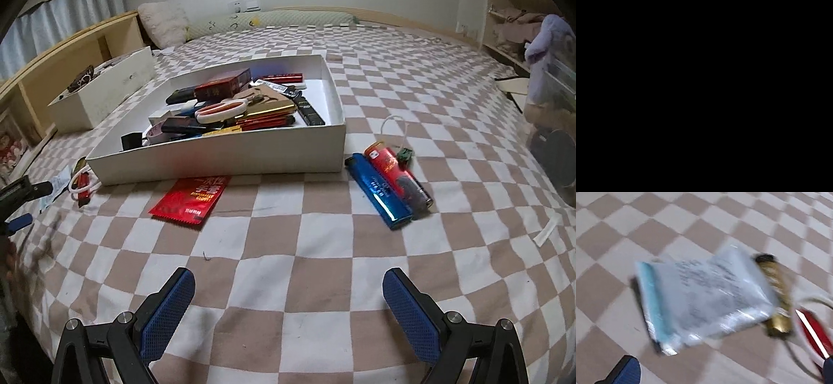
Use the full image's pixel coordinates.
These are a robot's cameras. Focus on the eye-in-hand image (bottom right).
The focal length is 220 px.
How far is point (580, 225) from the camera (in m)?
0.171
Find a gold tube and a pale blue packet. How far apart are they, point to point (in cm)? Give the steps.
Gold tube: pixel (777, 300), depth: about 17.0 cm
Pale blue packet: pixel (700, 296), depth: about 14.6 cm
Difference across the image: about 5.7 cm
Depth difference = 17.0 - 14.6 = 2.4 cm
Total distance = sqrt(difference across the image^2 + depth difference^2) = sqrt(5.7^2 + 2.4^2) = 6.2 cm
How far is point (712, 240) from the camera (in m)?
0.205
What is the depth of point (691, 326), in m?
0.144
